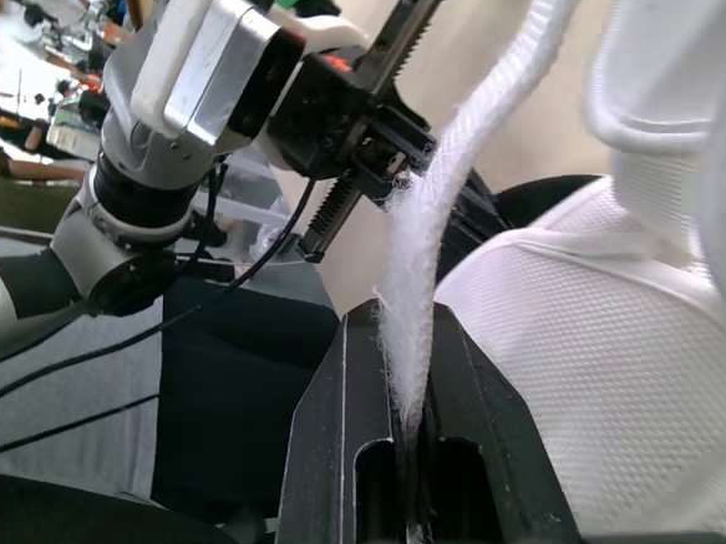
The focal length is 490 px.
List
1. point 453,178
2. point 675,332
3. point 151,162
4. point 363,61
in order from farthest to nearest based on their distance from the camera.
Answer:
1. point 151,162
2. point 363,61
3. point 675,332
4. point 453,178

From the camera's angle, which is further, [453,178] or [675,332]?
[675,332]

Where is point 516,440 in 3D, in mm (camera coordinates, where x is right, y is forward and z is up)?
(19, 61, -21)

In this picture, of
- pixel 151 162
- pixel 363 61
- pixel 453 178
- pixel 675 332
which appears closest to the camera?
pixel 453 178

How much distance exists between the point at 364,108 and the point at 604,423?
119 mm

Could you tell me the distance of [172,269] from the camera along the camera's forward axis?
321mm

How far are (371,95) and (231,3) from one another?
0.189 feet

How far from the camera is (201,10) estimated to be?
0.116 m

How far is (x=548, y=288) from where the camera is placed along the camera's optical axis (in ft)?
0.413

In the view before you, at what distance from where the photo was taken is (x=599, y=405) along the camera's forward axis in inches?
3.97

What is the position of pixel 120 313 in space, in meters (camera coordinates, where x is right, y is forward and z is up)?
(-0.160, 0.317, -0.027)

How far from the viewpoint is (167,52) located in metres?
0.121

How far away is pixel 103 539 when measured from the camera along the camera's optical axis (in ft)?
0.817

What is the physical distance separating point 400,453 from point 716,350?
64 mm

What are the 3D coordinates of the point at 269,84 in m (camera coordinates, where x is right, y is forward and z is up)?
(-0.027, 0.136, 0.053)

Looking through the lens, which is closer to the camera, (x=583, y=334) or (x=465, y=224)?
(x=583, y=334)

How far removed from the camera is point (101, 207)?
0.272 metres

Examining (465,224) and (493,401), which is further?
(465,224)

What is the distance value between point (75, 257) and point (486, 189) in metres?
0.250

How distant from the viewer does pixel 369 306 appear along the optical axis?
0.083 metres

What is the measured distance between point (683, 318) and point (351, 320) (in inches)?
2.54

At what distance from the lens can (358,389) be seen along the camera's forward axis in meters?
0.066

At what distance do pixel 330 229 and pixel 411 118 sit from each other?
0.058 meters
